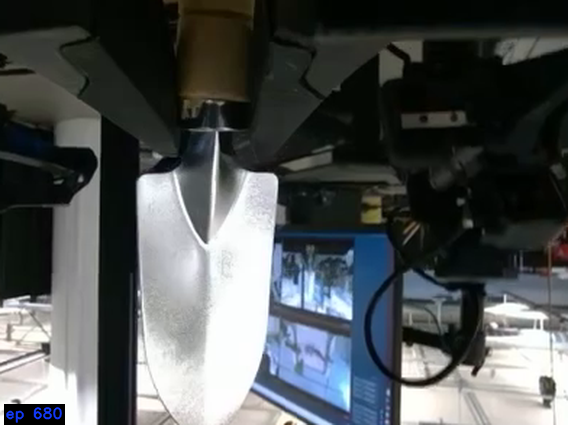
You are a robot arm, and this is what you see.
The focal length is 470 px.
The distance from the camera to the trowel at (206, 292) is 107 mm.
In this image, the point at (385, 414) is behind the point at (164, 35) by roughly 645 mm.
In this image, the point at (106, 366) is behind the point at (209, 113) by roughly 368 mm.
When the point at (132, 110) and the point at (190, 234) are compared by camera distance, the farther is the point at (190, 234).
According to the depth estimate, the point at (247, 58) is 92 mm from the camera.
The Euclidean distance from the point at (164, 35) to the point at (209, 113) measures 17 mm.
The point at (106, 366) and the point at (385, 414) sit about 458 mm from each other.
